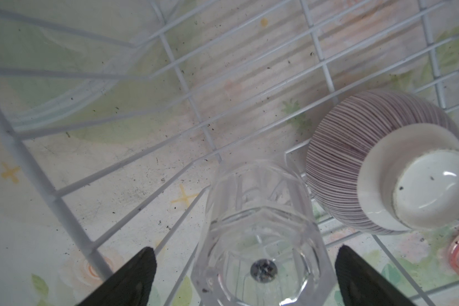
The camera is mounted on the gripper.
fingertip distance (the dish rack at x=51, y=194)	0.230 meters
gripper move toward the bowl at x=391, y=173	right by 0.087 meters, then up by 0.027 meters, then forward by 0.031 meters
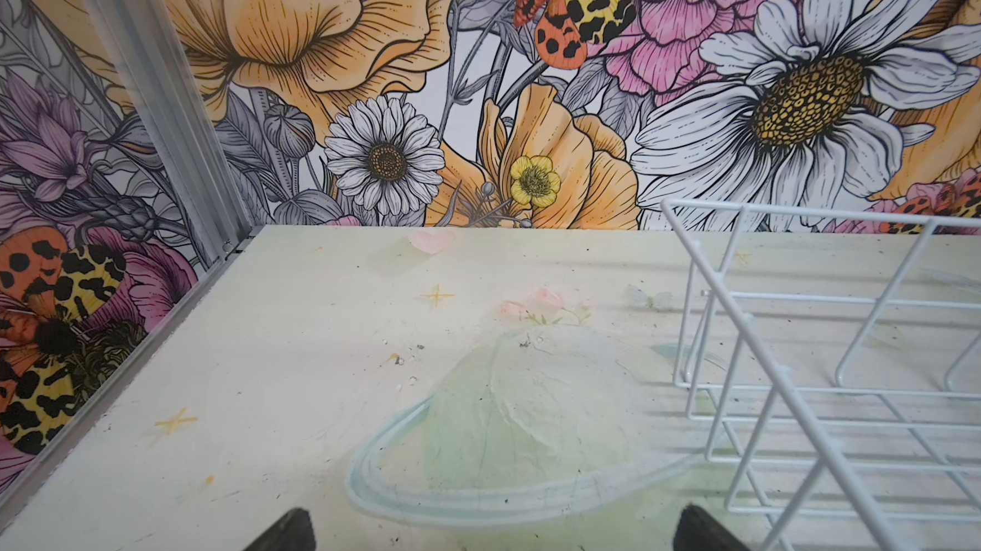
fingertip distance (the dish rack at x=865, y=433)	0.286 meters
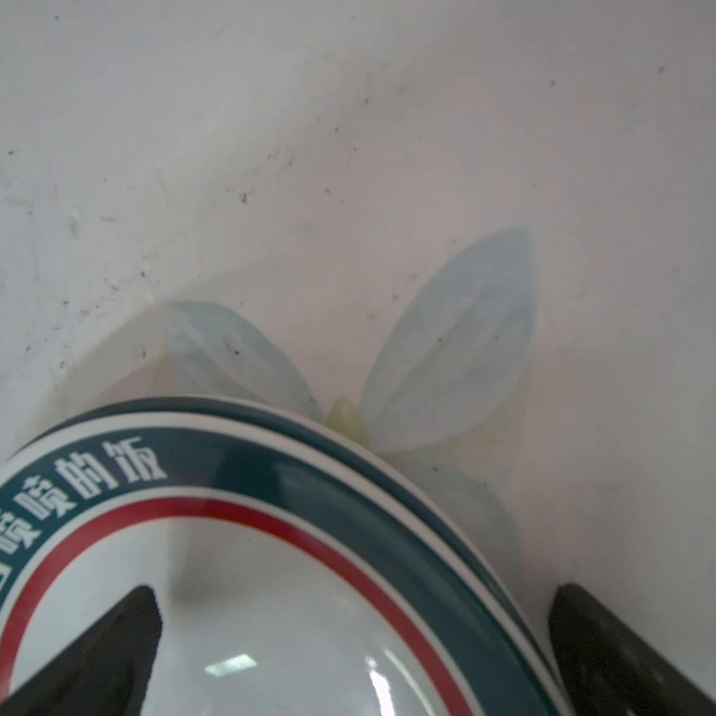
fingertip distance (the plate at x=332, y=602)	0.005 meters
